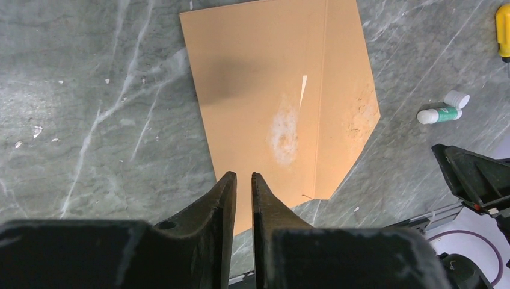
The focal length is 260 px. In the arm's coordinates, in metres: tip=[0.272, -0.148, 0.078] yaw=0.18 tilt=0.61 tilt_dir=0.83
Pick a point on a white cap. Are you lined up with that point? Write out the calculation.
White cap: pixel (456, 99)
Where the gripper would land if lowered straight down: (204, 129)
Offset right in the picture ≈ 0.338 m
Offset up in the picture ≈ -0.025 m (measured in the arm's xy plane; from this camera angle, the point appears above the landing spot)
Picture right, in the arm's axes = (cos(yaw), sin(yaw)) = (cos(0.18), sin(0.18)) = (0.984, 0.179)
Picture up, in the arm's axes = (-sin(yaw), cos(yaw)) = (-0.179, 0.984)
Move = offset right × picture right + offset up × picture up = 0.338 × (0.984, 0.179) + (-0.025) × (-0.179, 0.984) = (0.337, 0.036) m
Target = tip + move = (0.272, -0.148) + (0.337, 0.036) = (0.609, -0.112) m
Length of the move = √(0.337² + 0.036²) = 0.339 m
Lined up (within 0.02 m)? 0.339 ≥ 0.02, so no
